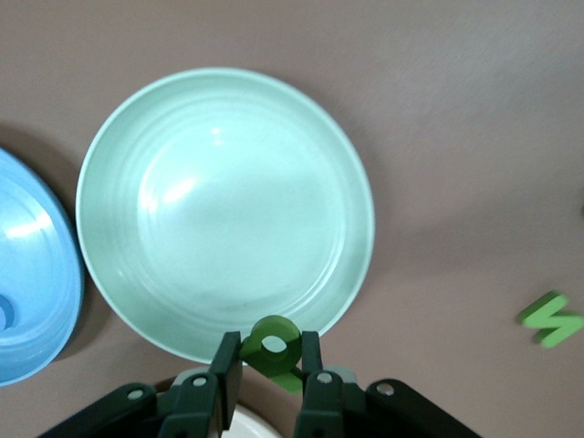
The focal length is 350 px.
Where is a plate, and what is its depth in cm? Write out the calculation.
Position in the image: (224, 212)
Opposite edges: (82, 246), (364, 174)
Span in the image = sqrt((364 - 82)^2 + (246 - 174)^2) = 291 px
Physical span: about 19.5 cm
Distance = focal length * physical span / span in the image = 350 * 19.5 / 291 = 23.5 cm
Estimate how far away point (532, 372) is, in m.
0.261
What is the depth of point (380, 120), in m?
0.235
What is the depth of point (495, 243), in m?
0.245
